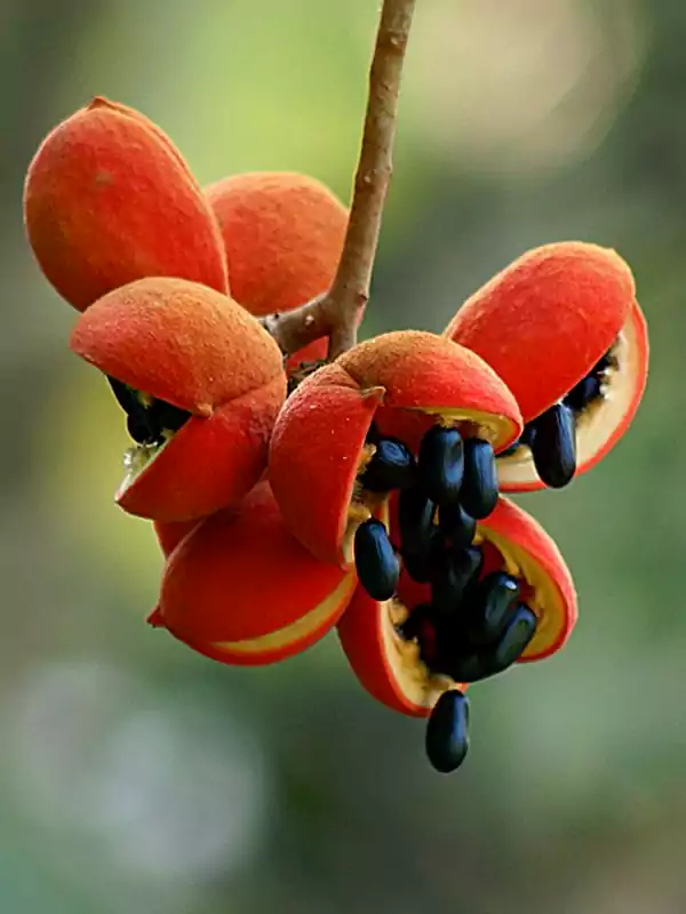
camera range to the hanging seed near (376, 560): 37 centimeters
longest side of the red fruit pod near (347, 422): 5 centimeters
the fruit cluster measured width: 11 centimeters
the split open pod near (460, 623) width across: 5 centimeters
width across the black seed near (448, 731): 1 centimeter
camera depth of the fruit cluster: 37 centimeters
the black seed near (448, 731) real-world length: 2 centimeters
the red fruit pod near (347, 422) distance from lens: 37 centimeters
